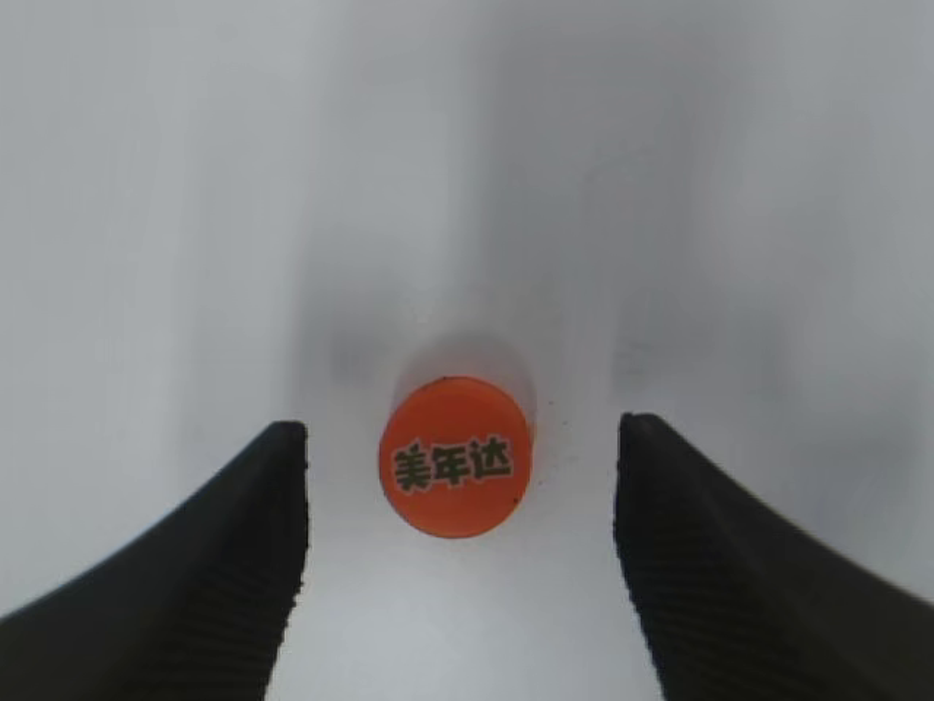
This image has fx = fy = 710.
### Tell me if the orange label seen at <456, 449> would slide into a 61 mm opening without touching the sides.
yes

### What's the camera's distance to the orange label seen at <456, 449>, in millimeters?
The orange label seen at <456, 449> sits 139 mm from the camera.

